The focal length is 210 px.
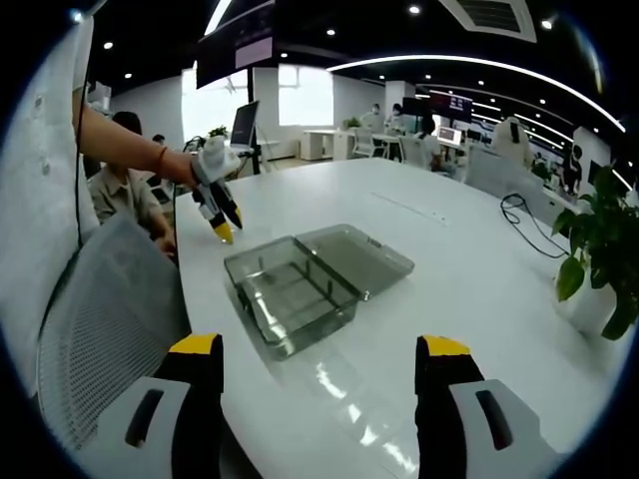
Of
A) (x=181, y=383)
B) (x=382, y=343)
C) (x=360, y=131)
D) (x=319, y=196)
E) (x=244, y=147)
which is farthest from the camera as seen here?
(x=360, y=131)

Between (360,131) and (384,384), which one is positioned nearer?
(384,384)

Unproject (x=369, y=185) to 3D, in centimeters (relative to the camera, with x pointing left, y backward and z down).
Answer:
(-17.8, -72.4, -21.2)

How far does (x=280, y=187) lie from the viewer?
703 mm

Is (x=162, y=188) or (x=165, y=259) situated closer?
(x=165, y=259)

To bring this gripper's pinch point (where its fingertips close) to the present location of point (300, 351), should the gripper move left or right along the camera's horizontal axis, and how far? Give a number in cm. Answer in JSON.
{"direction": "left", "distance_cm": 2.7}

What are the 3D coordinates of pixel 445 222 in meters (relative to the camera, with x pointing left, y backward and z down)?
(-0.333, -0.489, -0.059)

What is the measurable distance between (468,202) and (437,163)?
62.67 inches

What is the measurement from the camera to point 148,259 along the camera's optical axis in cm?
25.9

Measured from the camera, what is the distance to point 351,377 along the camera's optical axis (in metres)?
0.187

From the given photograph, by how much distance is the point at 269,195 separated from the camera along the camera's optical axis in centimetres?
63.7

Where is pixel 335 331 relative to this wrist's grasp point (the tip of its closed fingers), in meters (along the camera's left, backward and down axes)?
(-0.015, -0.113, 0.044)

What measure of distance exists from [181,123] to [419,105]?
475.1 cm

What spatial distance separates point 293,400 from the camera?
0.165 meters

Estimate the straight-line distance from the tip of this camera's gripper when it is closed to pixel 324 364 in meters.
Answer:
0.101

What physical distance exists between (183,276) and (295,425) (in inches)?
11.74

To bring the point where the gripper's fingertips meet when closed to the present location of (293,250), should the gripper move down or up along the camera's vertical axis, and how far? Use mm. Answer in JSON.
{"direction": "up", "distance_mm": 51}

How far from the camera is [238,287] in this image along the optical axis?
0.787 feet

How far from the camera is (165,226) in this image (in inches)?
32.50

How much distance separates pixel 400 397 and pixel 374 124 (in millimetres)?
4824

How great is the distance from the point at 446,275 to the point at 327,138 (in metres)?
4.951

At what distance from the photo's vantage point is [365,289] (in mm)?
255

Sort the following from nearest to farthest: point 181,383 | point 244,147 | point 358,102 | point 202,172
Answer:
point 181,383 → point 202,172 → point 244,147 → point 358,102

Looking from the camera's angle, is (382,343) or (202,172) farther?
(202,172)

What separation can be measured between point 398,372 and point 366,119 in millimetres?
4708

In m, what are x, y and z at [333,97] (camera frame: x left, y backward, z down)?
(-0.380, -4.802, -4.049)

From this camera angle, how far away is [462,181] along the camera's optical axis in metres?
1.468
